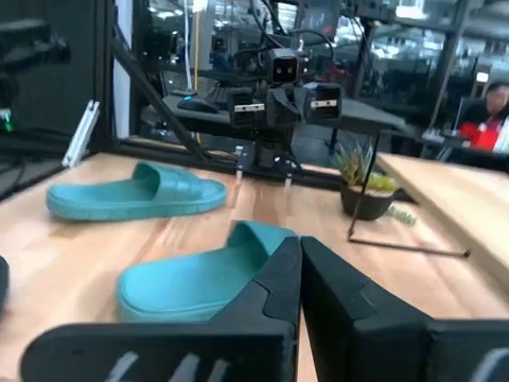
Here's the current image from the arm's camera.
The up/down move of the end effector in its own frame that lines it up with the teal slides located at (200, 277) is 5.8 inches down.
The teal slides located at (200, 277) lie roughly 10.2 inches from the fingertips.
